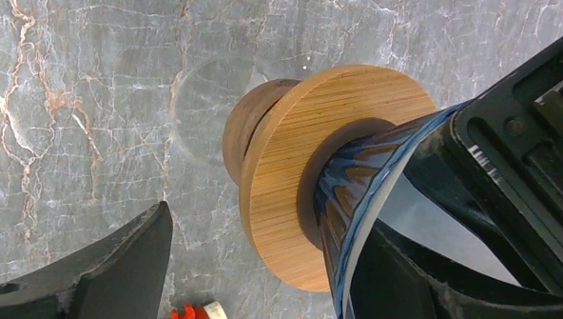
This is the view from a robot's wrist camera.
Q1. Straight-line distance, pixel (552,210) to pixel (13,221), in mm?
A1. 274

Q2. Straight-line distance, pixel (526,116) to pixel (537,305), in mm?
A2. 38

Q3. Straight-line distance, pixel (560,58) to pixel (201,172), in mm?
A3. 242

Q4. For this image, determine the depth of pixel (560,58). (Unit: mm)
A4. 87

